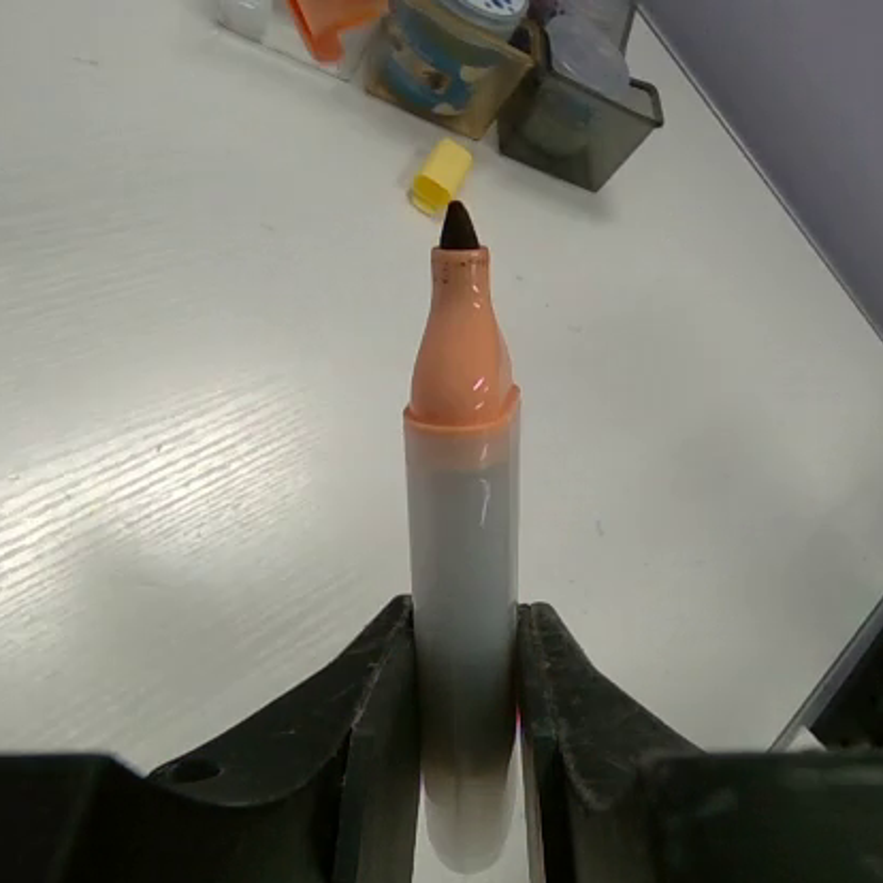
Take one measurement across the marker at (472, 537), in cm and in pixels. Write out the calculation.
Real size ≈ 1.4 cm
Edge pixels: (410, 537), (517, 537)
Apparent size = 517 − 410 = 107 px
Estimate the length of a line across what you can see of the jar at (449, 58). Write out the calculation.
Real size ≈ 6.2 cm
Edge pixels: (389, 58), (504, 58)
Apparent size = 504 − 389 = 115 px
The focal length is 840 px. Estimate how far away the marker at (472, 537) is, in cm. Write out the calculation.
Distance = focal length × real size ÷ apparent size = 840 × 1.4 ÷ 107 = 11.0 cm
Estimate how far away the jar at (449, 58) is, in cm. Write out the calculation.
Distance = focal length × real size ÷ apparent size = 840 × 6.2 ÷ 115 = 45.3 cm
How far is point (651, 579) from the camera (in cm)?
42.3
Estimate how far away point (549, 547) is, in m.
0.40
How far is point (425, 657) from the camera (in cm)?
11.1
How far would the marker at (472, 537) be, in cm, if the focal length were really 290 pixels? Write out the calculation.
Distance = focal length × real size ÷ apparent size = 290 × 1.4 ÷ 107 = 3.8 cm
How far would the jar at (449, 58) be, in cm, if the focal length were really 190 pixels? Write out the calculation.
Distance = focal length × real size ÷ apparent size = 190 × 6.2 ÷ 115 = 10.2 cm
